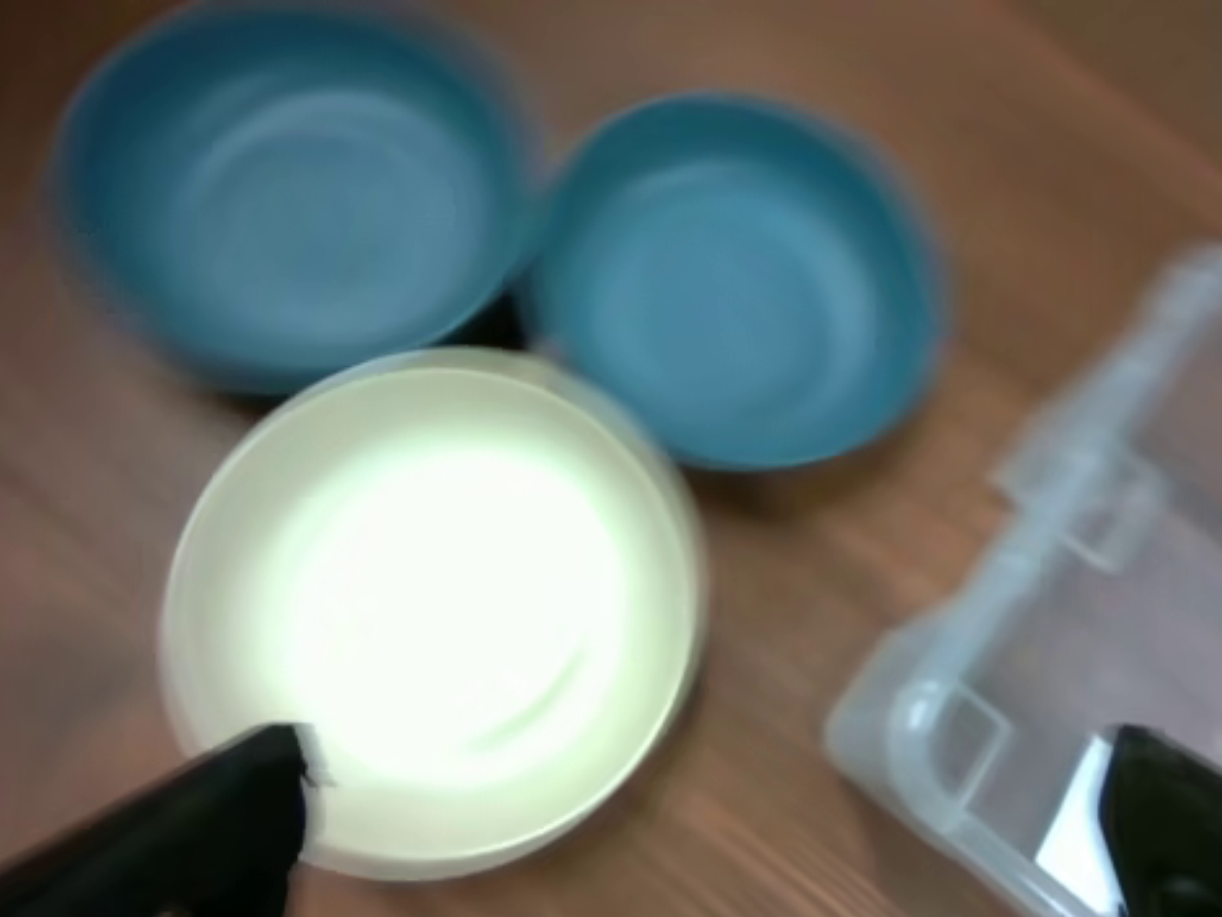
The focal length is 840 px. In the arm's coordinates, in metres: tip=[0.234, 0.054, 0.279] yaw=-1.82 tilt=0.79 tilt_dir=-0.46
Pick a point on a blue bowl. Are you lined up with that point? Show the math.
Blue bowl: pixel (299, 154)
Where the gripper would land if it went straight down: (573, 745)
Offset right in the picture ≈ -0.154 m
Offset up in the picture ≈ 0.283 m
Picture right, in the arm's axes = (cos(yaw), sin(yaw)) = (cos(-1.82), sin(-1.82)) = (-0.247, -0.969)
Picture up, in the arm's axes = (-sin(yaw), cos(yaw)) = (0.969, -0.247)
Move = offset right × picture right + offset up × picture up = -0.154 × (-0.247, -0.969) + 0.283 × (0.969, -0.247) = (0.312, 0.079) m
Goal = tip + move = (0.234, 0.054) + (0.312, 0.079) = (0.546, 0.133) m
Distance to move = √(0.312² + 0.079²) = 0.322 m
Lined up (within 0.02 m)? 0.322 ≥ 0.02, so no
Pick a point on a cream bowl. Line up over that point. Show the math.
Cream bowl: pixel (436, 599)
Where the gripper would land if it went straight down: (573, 745)
Offset right in the picture ≈ -0.063 m
Offset up in the picture ≈ 0.061 m
Picture right, in the arm's axes = (cos(yaw), sin(yaw)) = (cos(-1.82), sin(-1.82)) = (-0.247, -0.969)
Picture up, in the arm's axes = (-sin(yaw), cos(yaw)) = (0.969, -0.247)
Move = offset right × picture right + offset up × picture up = -0.063 × (-0.247, -0.969) + 0.061 × (0.969, -0.247) = (0.075, 0.046) m
Goal = tip + move = (0.234, 0.054) + (0.075, 0.046) = (0.309, 0.100) m
Distance to move = √(0.075² + 0.046²) = 0.088 m
Lined up before the move (within 0.02 m)? 0.088 ≥ 0.02, so no
